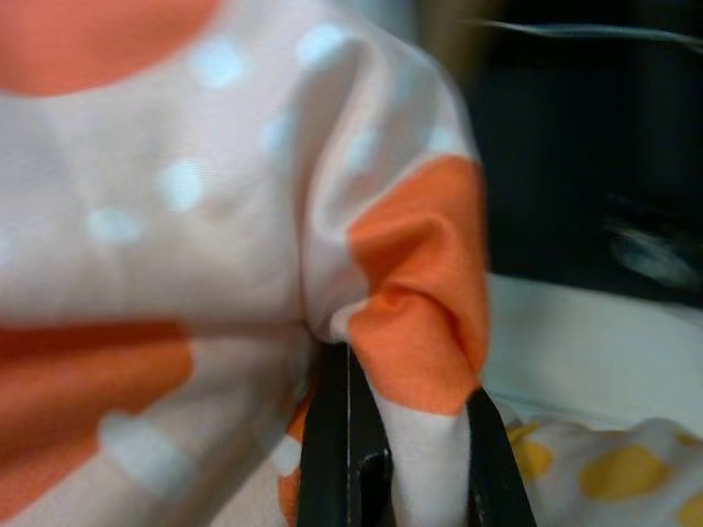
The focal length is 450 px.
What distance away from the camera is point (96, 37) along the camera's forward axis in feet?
0.223

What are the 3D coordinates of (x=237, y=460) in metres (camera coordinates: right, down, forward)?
(-0.020, 0.037, 0.080)

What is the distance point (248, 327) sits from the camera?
0.250ft

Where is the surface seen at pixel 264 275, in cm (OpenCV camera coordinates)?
(-1.4, 0.3, 7.2)

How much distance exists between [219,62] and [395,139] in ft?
0.103

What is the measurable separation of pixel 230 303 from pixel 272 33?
44 millimetres

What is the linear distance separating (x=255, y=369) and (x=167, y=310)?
19mm

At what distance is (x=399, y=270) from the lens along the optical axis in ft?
0.247

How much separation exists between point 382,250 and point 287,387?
0.113 feet

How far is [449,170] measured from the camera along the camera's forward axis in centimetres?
7.6

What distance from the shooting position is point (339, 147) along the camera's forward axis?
0.075m

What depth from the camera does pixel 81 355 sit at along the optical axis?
63 mm

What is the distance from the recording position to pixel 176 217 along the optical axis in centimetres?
6.7

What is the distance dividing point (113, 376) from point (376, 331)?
1.54 inches

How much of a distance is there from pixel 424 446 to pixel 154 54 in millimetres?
72

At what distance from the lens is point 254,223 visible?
0.070 meters

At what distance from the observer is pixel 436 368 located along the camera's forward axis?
0.064m

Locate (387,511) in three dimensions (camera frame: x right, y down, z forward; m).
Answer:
(0.005, 0.038, 0.067)
